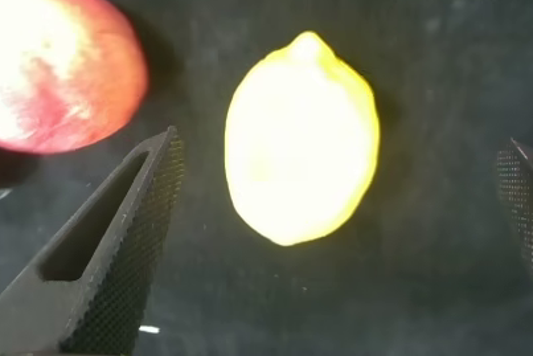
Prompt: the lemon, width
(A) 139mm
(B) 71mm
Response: B

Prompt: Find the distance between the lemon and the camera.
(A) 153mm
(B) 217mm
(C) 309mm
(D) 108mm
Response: A

